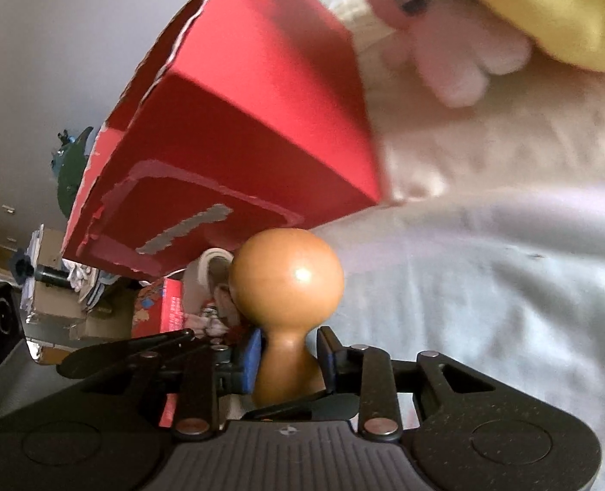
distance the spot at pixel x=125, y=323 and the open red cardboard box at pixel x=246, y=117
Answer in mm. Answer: They're about 1176 millimeters apart.
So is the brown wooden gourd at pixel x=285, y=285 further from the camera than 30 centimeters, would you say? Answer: No.
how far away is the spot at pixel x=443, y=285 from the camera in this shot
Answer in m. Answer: Looks like 0.133 meters.
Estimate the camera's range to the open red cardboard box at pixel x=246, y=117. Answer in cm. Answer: 11.3 centimeters or so.
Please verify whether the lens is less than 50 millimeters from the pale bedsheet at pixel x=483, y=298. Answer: No.
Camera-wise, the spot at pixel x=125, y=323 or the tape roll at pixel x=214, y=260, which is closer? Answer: The tape roll at pixel x=214, y=260, it seems.
